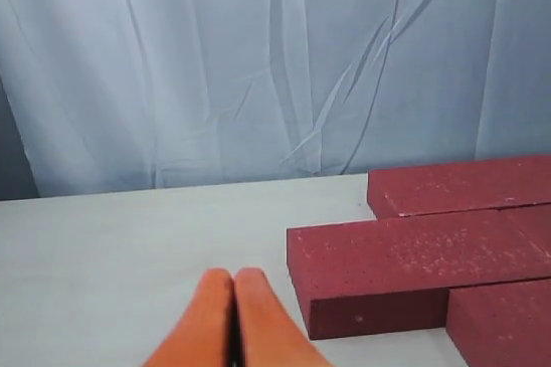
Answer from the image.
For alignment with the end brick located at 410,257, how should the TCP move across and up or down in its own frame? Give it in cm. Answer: Move 17.9 cm right and 17.6 cm down.
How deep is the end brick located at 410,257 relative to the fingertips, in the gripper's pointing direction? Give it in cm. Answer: Close to 33.1 cm.
